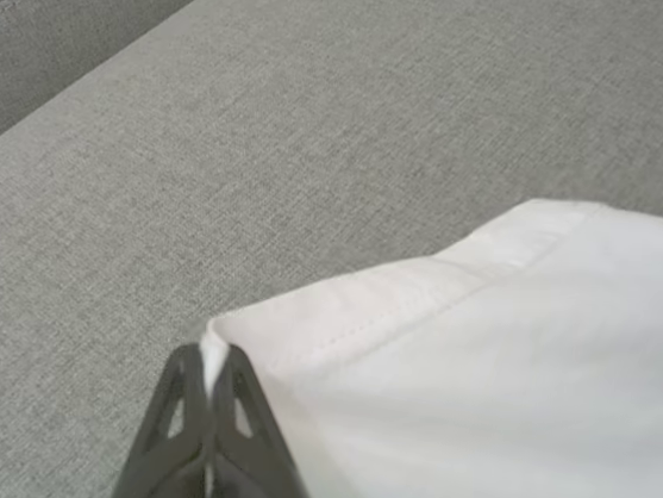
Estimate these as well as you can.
In this picture, how far from the camera is the spot at pixel (400, 185) (mm)? No need to be exact. Leave out the unit.
194
Relative to the camera, is the spot at pixel (579, 246) farther off than the spot at pixel (210, 126)? Return a boolean.
False
Depth check: is the spot at pixel (612, 430) in front of the spot at pixel (561, 238) from the camera's point of view? Return a boolean.
True
In three-dimensional space, how far apart are the spot at pixel (561, 238) and the spot at pixel (579, 246) (mm)? No need to be exact. Leave out the unit.
5
What depth would a depth sensor at the camera report for the spot at pixel (313, 170) (mm)? No need to be exact. Leave out the unit.
195
